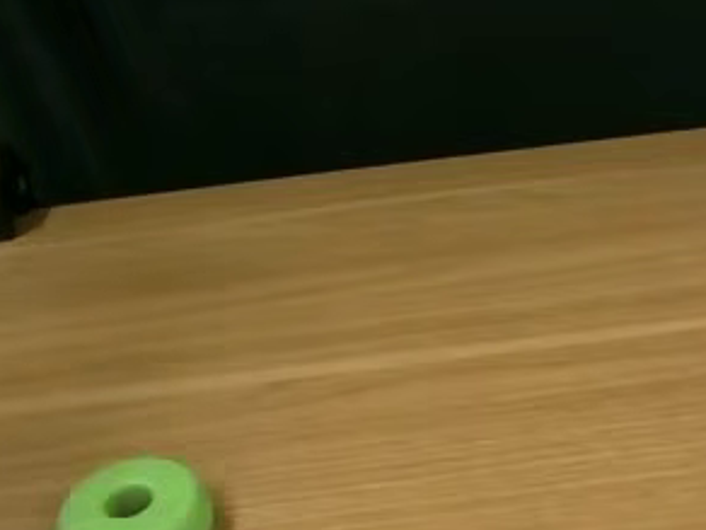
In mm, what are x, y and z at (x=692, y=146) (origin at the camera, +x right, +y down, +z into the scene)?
(214, -74, 594)

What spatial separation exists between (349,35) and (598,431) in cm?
42.3

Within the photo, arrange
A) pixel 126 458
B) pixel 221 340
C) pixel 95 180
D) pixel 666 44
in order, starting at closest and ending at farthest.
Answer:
pixel 126 458
pixel 221 340
pixel 666 44
pixel 95 180

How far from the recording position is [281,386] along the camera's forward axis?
1.350ft

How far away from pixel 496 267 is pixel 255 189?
19.5cm

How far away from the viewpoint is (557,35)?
692mm

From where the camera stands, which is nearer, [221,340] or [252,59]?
[221,340]

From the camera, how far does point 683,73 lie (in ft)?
2.302

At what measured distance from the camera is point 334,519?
0.332 meters

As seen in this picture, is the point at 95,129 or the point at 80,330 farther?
the point at 95,129

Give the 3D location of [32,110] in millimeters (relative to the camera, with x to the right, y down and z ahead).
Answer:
(-245, -118, 729)

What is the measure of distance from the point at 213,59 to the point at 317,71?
0.254 feet

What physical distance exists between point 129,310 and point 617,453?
263 millimetres

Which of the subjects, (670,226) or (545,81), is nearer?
(670,226)

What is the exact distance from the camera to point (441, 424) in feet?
1.223

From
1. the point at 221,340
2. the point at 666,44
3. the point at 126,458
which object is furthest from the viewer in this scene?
the point at 666,44

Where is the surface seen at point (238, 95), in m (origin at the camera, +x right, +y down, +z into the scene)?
(-0.086, -0.127, 0.721)

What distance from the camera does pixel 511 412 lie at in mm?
374

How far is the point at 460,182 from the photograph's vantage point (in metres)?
0.586

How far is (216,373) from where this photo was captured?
0.426 metres

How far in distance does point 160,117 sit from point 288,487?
445mm

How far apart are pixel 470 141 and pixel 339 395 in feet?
1.234

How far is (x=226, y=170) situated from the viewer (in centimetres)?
74.7
